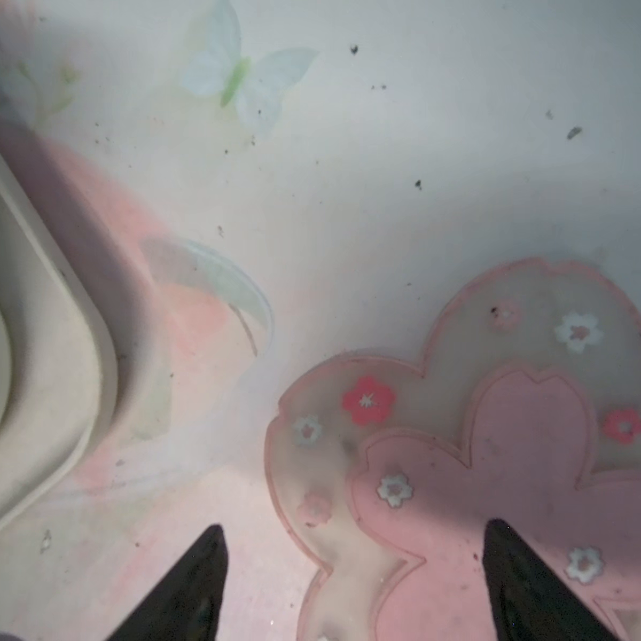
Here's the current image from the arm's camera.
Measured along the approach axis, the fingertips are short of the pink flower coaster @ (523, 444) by 2.3 centimetres.
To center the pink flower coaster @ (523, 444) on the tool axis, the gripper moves 5.4 centimetres right and 0.9 centimetres up.
